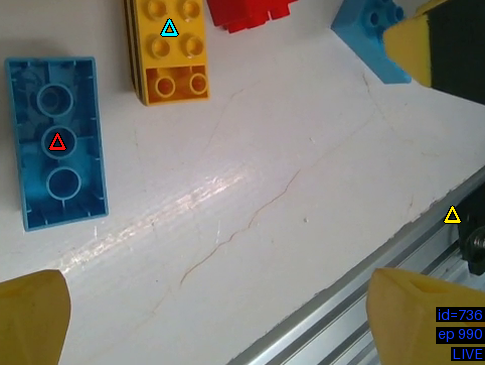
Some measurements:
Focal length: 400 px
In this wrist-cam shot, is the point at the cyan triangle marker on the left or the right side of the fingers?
That's left.
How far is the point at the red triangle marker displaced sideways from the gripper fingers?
It comes to 6.1cm to the left.
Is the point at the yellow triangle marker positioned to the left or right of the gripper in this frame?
I'd say right.
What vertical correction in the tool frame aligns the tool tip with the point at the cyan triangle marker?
4.3cm up in the wrist view.
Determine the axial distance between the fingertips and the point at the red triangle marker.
Looks like 6.8cm.
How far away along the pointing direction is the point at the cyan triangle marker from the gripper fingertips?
10.6cm or so.
